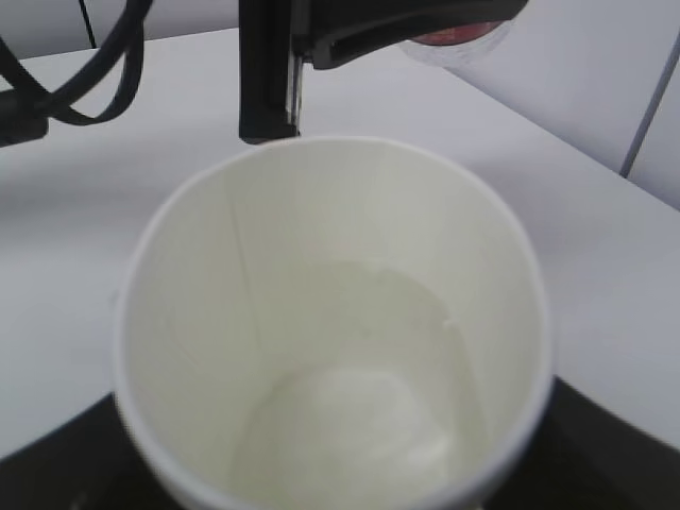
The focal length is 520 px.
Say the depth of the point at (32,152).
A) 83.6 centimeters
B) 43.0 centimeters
B
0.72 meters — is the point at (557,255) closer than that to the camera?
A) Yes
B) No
A
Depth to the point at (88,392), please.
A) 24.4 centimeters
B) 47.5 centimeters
A
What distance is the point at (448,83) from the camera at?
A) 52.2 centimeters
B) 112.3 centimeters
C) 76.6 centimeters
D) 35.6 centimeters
A
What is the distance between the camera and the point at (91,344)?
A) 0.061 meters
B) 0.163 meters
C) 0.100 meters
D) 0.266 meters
D
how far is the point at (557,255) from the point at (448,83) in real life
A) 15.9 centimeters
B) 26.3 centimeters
B
